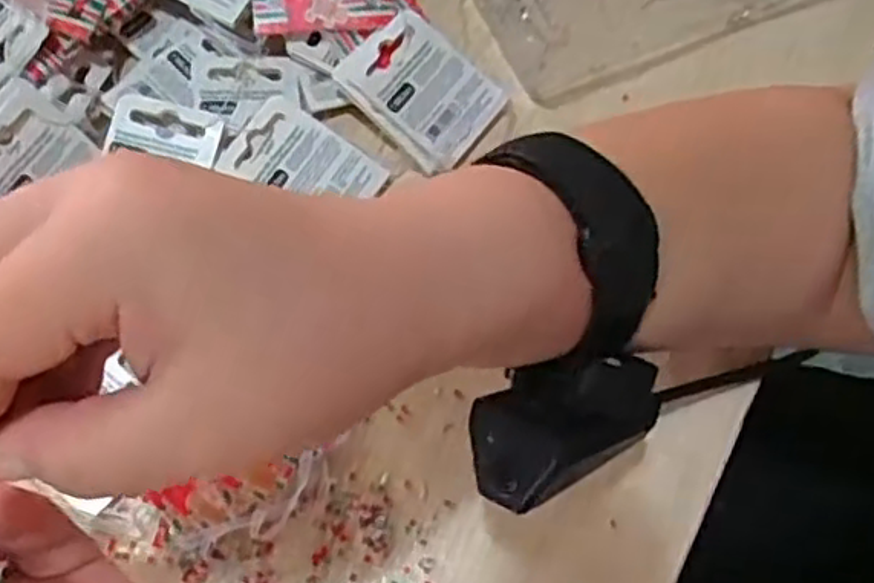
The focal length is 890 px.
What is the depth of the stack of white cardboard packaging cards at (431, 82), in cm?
37.5
